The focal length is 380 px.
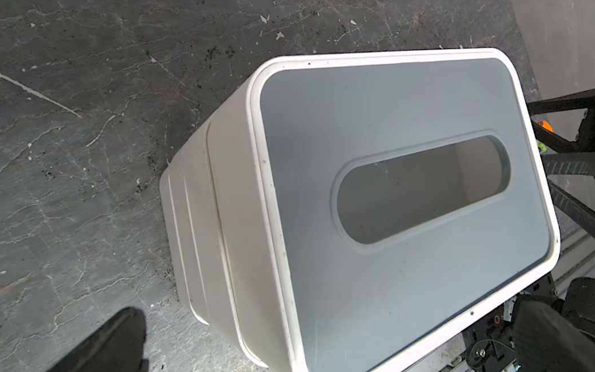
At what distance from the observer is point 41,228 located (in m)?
0.315

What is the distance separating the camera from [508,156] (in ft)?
0.673

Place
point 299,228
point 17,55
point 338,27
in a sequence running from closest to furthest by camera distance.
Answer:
1. point 299,228
2. point 17,55
3. point 338,27

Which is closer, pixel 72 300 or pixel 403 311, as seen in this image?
pixel 403 311

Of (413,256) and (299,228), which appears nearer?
(299,228)

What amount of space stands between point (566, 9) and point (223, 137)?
0.745m

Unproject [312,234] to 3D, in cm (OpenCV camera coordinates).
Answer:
(0.6, 1.5, 14.7)

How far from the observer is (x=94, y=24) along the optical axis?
0.337m

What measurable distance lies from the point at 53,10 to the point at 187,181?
21.2cm

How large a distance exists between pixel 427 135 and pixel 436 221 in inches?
1.50

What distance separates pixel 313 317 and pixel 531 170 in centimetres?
15.8

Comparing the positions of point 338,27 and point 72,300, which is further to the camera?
point 338,27

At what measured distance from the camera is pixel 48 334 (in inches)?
12.35

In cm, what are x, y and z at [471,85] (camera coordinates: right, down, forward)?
(9.6, -5.2, 19.7)

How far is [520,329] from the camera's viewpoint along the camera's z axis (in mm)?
98

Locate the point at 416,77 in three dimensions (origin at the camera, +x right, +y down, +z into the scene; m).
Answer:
(0.059, -0.050, 0.179)

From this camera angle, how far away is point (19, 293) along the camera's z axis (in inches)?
12.10

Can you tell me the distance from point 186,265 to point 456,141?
19.8cm

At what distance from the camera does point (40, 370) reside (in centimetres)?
31.0

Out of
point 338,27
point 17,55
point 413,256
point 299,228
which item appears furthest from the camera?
point 338,27

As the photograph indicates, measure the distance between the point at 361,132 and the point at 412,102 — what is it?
35 millimetres

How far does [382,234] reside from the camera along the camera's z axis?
162 millimetres

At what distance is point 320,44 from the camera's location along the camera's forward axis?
437 mm
